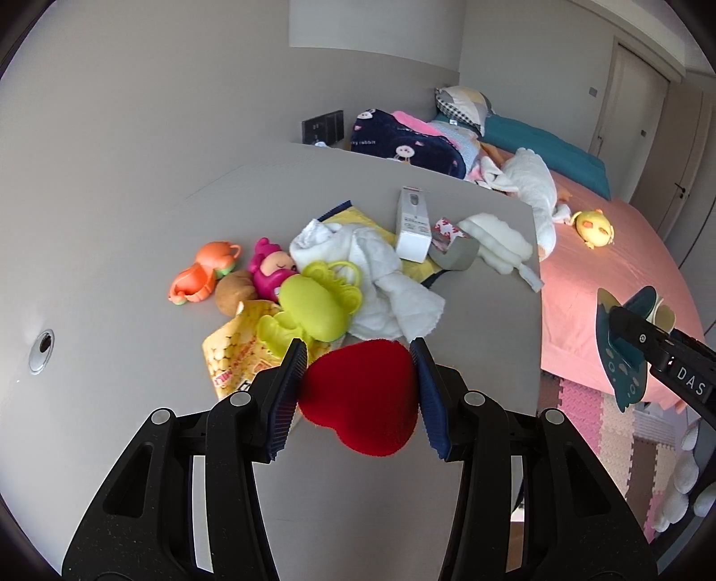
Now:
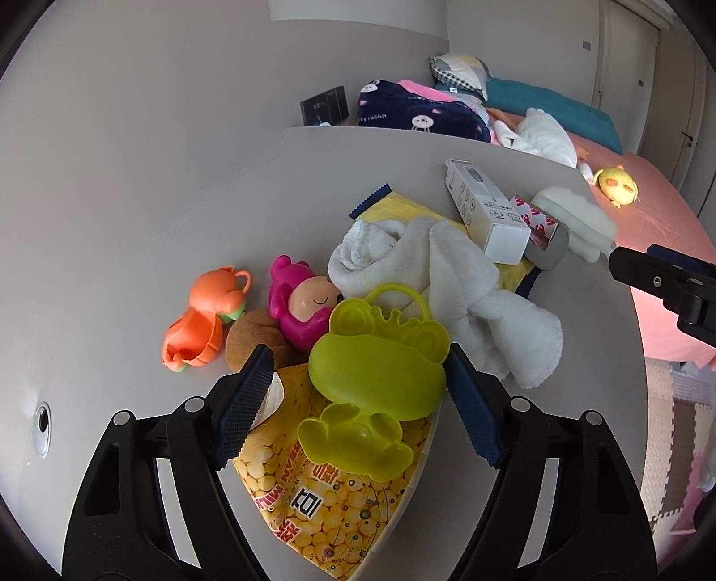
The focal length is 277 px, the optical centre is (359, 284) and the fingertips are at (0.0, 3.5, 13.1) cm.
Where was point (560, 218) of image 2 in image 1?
[476, 236]
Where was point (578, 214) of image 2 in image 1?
[496, 235]
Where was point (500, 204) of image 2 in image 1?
[419, 220]
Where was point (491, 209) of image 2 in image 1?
[407, 222]
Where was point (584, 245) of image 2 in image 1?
[497, 259]
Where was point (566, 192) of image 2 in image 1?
[491, 218]
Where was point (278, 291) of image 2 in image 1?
[256, 257]
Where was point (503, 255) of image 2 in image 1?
[409, 254]
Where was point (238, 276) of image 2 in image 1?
[232, 248]
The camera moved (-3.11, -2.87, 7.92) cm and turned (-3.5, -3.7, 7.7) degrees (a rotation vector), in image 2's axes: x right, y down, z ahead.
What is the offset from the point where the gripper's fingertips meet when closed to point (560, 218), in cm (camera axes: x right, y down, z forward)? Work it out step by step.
Match in image 1: (476, 236)
Lens distortion: too large to triangulate
Depth by eye ≈ 17.7 cm
Right of the camera ≈ 16.3 cm
Down from the camera ≈ -5.4 cm
Offset = (right, down, depth) - fingertips = (16.3, -5.4, 17.7) - (0.0, 3.5, 13.1) = (16.3, -8.9, 4.6) cm
Between the fingers? no
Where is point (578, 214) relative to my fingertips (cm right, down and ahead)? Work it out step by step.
Match in image 1: (496, 235)
Lens distortion: too large to triangulate
Depth by eye ≈ 17.8 cm
Right of the camera ≈ 19.0 cm
Down from the camera ≈ -6.1 cm
Offset = (right, down, depth) - fingertips = (19.0, -6.1, 17.8) - (0.0, 3.5, 13.1) = (19.0, -9.6, 4.7) cm
Between the fingers? no
